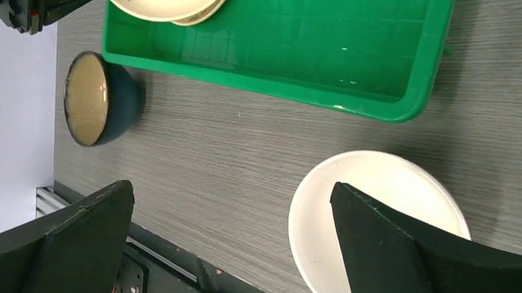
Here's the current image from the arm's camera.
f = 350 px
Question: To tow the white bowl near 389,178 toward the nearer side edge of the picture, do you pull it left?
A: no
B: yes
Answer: A

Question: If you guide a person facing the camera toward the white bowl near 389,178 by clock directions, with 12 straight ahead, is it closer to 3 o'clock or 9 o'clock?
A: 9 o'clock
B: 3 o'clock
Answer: A

